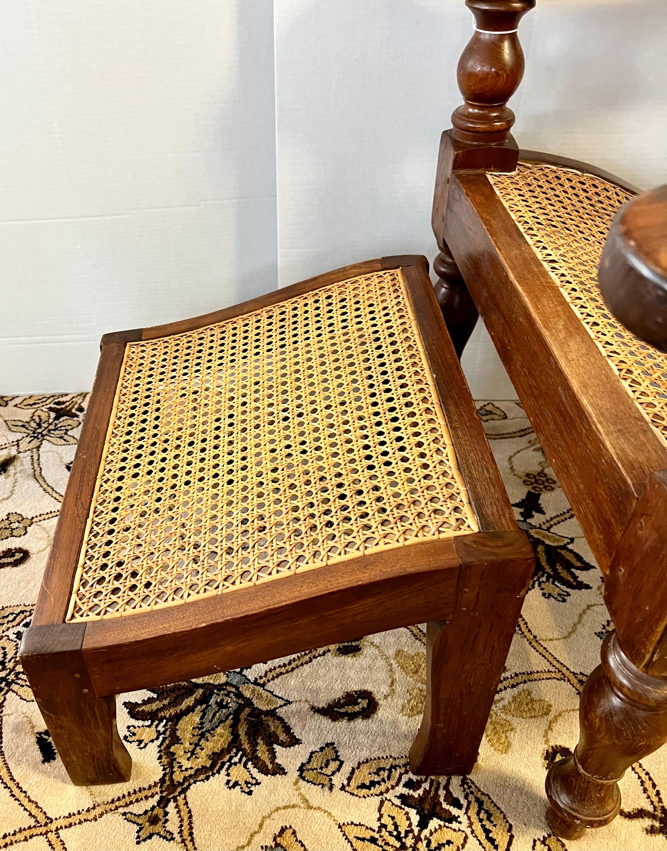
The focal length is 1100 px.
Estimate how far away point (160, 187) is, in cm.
128.9
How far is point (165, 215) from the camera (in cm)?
131.0
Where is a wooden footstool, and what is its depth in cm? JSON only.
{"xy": [280, 512], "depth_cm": 92.8}
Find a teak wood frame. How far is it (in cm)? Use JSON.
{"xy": [293, 605], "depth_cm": 85.7}
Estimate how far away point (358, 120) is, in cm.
121.2
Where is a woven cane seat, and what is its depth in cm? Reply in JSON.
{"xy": [267, 453], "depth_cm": 98.9}
